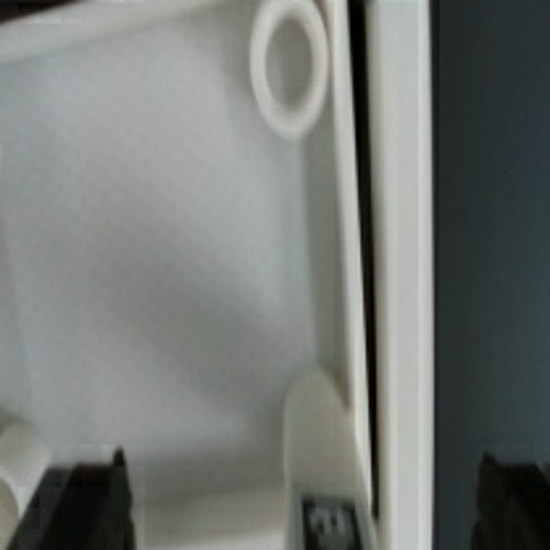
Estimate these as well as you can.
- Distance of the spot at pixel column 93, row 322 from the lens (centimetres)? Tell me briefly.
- Approximately 22.1 cm.
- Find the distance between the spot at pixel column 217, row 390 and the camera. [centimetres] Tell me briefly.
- 22.6 cm from the camera.
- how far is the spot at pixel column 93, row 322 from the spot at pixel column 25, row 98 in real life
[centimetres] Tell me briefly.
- It comes to 7.0 cm.
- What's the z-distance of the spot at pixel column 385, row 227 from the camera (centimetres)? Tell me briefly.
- The depth is 18.5 cm.
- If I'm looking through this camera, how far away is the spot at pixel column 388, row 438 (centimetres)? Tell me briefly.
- The spot at pixel column 388, row 438 sits about 19.8 cm away.
